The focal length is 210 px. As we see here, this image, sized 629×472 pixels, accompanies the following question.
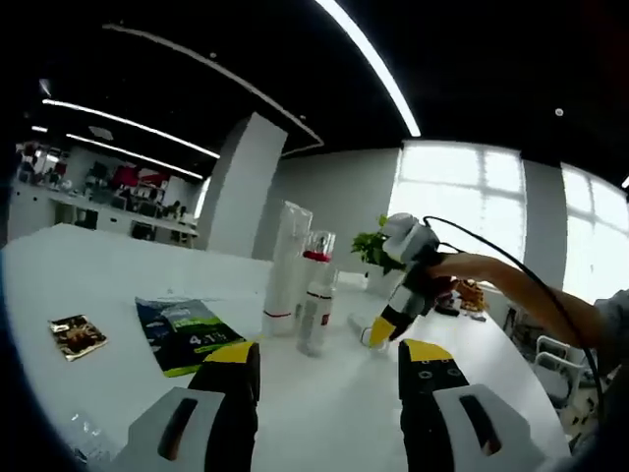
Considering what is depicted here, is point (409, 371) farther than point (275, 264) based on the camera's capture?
No

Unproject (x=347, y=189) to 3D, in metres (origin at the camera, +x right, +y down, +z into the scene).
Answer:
(0.308, -0.775, 2.697)

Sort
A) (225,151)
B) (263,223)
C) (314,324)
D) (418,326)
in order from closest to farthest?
1. (314,324)
2. (418,326)
3. (225,151)
4. (263,223)

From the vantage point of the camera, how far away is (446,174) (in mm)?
2098

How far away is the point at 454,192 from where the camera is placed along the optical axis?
2023mm

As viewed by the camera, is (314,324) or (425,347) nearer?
(425,347)

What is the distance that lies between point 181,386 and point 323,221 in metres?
2.697

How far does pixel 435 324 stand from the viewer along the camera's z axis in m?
0.530

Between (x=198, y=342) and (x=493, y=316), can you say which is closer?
(x=198, y=342)

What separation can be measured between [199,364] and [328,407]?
4.99 inches

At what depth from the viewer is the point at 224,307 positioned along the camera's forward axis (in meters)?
0.318

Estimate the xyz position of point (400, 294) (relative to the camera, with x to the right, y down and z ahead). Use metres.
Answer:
(0.094, 0.058, 0.240)

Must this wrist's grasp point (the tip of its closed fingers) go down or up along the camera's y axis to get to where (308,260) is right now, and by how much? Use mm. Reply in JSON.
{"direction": "up", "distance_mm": 31}

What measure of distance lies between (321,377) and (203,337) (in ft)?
0.463

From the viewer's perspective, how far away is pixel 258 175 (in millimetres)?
2572

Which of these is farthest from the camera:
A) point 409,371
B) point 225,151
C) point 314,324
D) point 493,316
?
point 225,151

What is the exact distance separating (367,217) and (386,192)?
1.337ft

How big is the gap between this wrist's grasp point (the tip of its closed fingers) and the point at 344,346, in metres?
0.201

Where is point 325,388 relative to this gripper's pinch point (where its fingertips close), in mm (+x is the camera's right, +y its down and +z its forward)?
(4, 93, 52)

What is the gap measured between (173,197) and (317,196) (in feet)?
11.286

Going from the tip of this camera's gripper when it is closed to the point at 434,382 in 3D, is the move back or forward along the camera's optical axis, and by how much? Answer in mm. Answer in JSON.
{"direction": "back", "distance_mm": 61}

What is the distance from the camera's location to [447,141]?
2.128m

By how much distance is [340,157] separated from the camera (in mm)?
2863

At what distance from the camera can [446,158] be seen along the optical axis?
2119 mm

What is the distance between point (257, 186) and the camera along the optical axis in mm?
2572

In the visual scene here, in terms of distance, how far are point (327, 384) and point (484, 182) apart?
2.665 m

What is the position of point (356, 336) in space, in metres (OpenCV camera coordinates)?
(0.057, 0.159, 0.345)
